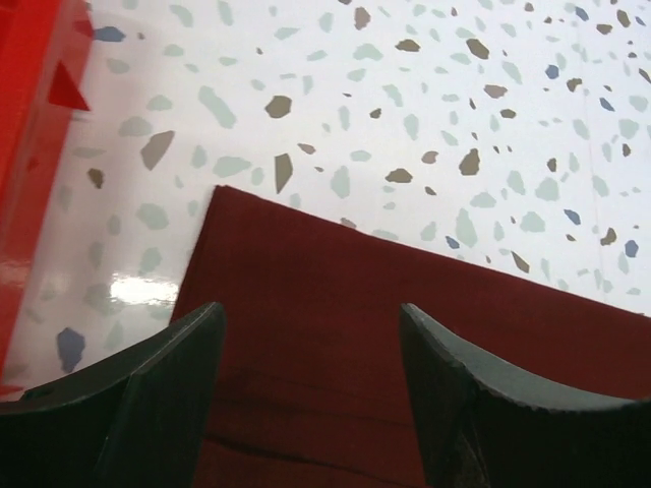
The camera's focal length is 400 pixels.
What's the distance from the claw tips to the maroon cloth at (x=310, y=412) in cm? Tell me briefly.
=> Looks like 9.2 cm.
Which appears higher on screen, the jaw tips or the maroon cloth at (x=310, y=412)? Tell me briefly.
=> The jaw tips are higher in the picture.
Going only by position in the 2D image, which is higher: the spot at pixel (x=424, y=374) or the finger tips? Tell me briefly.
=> The finger tips are higher in the 2D image.
